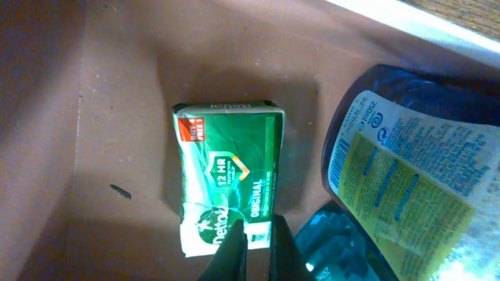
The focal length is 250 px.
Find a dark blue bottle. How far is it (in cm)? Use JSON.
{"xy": [406, 172], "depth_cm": 8.9}
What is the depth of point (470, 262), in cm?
6.4
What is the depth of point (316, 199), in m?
0.174
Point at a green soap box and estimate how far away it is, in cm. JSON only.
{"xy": [226, 176], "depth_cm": 12.8}
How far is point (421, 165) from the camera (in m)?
0.083
